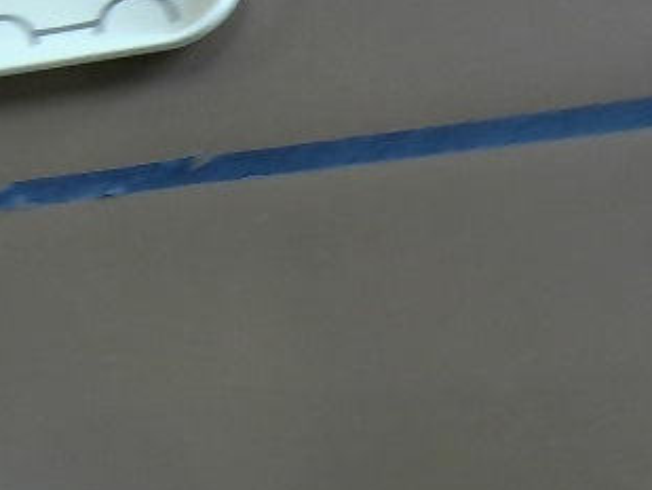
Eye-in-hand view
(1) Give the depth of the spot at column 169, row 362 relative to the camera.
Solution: 349 mm.
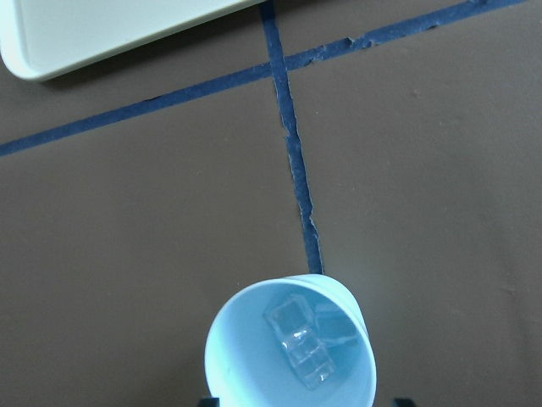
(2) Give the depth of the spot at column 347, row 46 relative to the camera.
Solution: 249 mm.
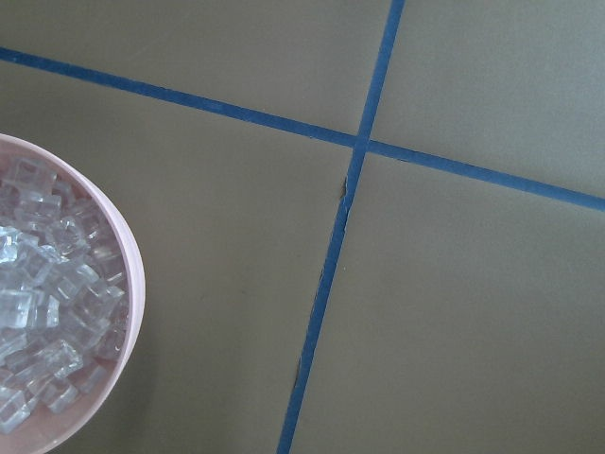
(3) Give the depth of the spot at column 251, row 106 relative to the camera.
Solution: 355 mm.
